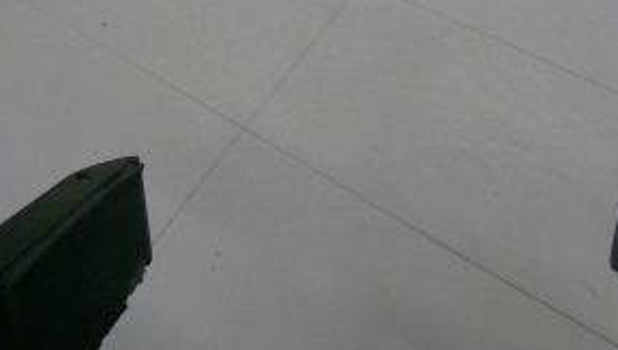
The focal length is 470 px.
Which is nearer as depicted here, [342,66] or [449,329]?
[449,329]

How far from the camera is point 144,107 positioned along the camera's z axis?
205 millimetres

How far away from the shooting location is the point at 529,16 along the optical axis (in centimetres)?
20.3

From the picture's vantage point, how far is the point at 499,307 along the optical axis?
0.161m

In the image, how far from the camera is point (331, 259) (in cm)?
17.3

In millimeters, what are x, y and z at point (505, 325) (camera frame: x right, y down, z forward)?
(67, 51, 159)

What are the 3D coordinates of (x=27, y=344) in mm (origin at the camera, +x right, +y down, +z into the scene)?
(-33, 20, 59)

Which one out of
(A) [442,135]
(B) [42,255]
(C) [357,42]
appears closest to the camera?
(B) [42,255]

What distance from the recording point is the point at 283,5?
219mm

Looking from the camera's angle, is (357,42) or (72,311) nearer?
(72,311)

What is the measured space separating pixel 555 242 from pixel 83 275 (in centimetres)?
15.5

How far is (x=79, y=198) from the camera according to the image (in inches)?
2.88

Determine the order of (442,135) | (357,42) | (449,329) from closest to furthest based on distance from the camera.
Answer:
(449,329) < (442,135) < (357,42)

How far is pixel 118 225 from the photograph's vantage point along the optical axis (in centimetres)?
8.1

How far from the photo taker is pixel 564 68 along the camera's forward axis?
192 mm

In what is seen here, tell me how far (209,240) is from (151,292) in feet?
0.089

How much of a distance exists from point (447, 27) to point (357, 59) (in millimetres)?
43

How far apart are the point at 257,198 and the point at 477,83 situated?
102 mm

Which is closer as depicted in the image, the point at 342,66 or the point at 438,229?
the point at 438,229

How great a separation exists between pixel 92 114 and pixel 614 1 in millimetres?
237

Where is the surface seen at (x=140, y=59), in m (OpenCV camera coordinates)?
(-0.076, -0.052, 0.215)

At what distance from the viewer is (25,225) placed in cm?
6.7

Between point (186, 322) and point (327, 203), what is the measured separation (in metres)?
0.065
